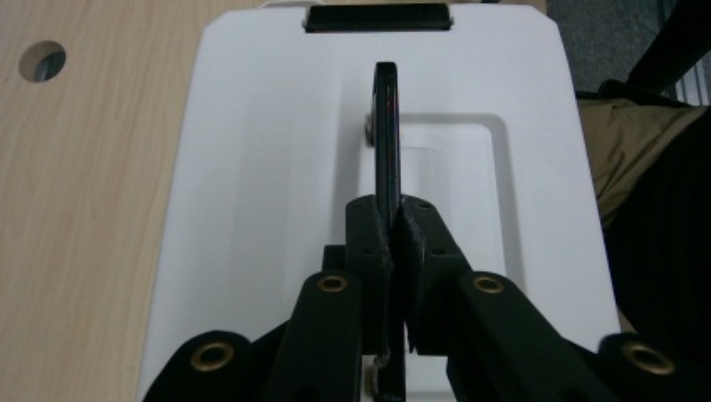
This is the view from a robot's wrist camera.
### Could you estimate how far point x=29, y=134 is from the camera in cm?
36.3

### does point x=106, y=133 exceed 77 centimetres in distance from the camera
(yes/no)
no

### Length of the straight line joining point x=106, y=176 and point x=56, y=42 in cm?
17.6

